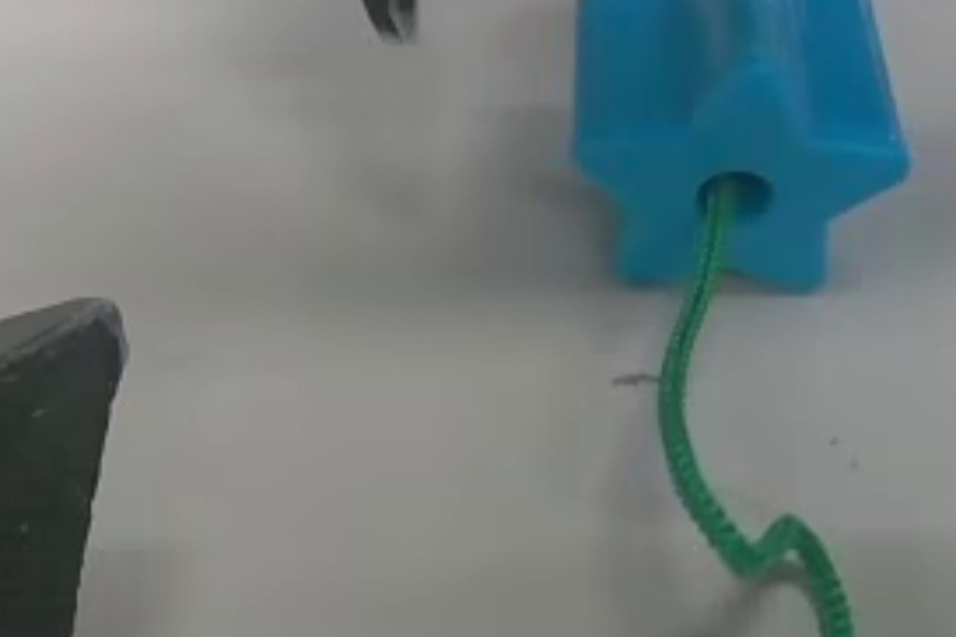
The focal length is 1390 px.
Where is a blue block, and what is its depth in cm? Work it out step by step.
Position in the image: (723, 64)
Endpoints: (576, 94), (891, 94)
Size in pixels = 891 - 576 = 315 px
Physical size ≈ 3.1 cm
Depth = focal length × physical size / size in pixels = 1390 × 3.1 / 315 = 13.7 cm
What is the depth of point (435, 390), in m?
0.140
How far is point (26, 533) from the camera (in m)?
0.082
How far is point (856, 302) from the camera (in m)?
0.147
